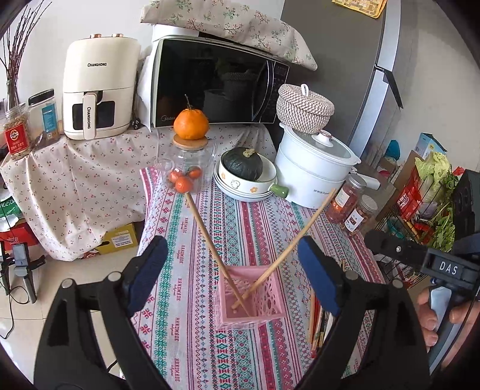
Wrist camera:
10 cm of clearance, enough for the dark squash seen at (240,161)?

yes

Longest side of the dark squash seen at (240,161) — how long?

10.3 cm

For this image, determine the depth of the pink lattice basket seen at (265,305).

21.7 cm

